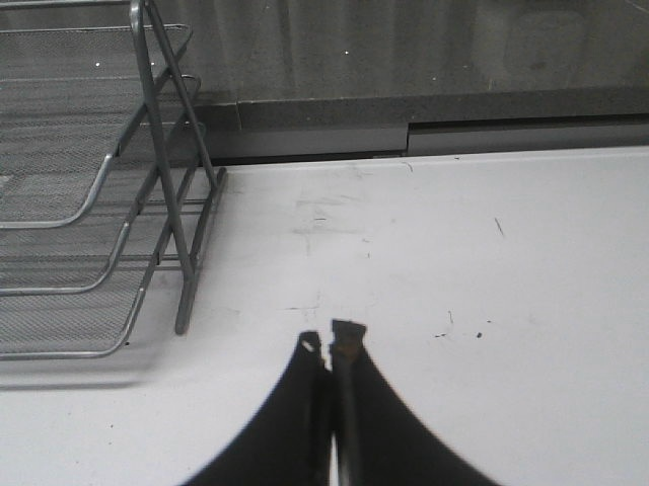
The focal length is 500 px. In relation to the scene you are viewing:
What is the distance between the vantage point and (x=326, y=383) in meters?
0.089

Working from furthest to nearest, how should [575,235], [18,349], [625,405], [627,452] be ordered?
[575,235]
[18,349]
[625,405]
[627,452]

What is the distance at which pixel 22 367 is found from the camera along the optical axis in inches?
17.55

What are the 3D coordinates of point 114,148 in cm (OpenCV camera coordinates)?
(-15.1, -6.1, 36.7)

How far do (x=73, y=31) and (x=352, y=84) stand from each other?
33.9 centimetres

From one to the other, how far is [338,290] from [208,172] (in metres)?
0.223

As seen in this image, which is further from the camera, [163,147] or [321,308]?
[321,308]

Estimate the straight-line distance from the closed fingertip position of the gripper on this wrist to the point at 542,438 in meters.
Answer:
0.332

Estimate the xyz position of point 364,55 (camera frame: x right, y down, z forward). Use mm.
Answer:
(63, -258, 733)

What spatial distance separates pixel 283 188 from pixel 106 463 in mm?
368

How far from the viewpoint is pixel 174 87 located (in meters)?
0.503

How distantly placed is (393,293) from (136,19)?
331 mm

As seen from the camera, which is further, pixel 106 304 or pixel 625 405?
pixel 106 304

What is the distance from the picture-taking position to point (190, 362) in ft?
1.455

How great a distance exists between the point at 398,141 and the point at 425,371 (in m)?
0.350

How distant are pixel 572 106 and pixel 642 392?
377 mm

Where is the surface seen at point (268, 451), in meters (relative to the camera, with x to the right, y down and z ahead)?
(-0.007, 0.030, 0.069)

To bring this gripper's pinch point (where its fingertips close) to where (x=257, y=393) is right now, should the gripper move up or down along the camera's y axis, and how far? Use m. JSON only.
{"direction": "down", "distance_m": 0.103}

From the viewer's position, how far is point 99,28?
1.915 ft

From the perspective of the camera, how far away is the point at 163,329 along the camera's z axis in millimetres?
474

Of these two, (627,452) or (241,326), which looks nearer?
(627,452)

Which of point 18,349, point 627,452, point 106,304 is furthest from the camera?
point 106,304

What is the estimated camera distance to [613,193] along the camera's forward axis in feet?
2.005

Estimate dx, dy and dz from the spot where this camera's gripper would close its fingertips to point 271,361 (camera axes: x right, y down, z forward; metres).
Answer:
(-0.047, 0.084, 0.325)

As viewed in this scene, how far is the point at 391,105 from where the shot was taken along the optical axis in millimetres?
634

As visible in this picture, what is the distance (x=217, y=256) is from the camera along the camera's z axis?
1.807 ft

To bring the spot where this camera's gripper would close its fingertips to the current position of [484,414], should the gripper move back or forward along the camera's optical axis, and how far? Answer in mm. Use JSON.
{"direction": "forward", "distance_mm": 278}
